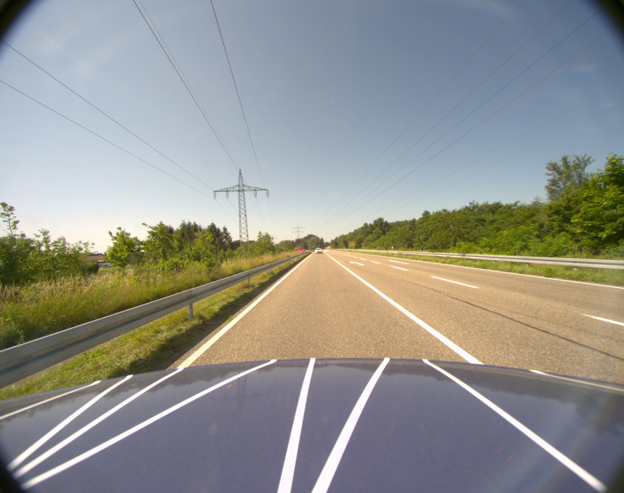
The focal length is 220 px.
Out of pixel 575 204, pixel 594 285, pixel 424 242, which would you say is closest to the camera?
pixel 594 285

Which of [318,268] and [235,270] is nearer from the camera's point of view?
[235,270]

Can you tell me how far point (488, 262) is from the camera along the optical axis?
13.6 m

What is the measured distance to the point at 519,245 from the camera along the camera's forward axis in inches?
617

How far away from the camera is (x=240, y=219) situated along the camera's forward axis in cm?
5979

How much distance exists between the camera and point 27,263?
11.5m

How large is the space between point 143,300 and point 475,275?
14.4 metres

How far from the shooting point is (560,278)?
8685 millimetres

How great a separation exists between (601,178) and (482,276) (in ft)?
31.7

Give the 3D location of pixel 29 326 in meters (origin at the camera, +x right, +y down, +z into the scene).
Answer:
(-6.06, 1.65, 4.69)

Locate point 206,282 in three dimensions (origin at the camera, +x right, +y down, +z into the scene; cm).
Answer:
(-577, 179, 1190)

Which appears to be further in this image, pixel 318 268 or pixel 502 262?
pixel 318 268

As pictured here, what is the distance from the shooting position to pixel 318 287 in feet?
30.1

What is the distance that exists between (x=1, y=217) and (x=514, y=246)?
30.4 metres

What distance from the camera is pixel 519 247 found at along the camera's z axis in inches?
620

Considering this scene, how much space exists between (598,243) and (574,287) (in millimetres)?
8384

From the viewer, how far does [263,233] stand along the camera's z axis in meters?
57.6

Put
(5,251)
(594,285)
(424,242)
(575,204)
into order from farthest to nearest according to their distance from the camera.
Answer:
1. (424,242)
2. (575,204)
3. (5,251)
4. (594,285)

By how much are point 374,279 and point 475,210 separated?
55.3 metres

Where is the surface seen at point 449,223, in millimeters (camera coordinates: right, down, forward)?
(18904, -3543, 30434)

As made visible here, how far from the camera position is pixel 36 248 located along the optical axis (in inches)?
521

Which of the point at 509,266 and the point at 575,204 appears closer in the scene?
the point at 509,266

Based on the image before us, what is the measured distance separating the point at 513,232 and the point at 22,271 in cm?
3018
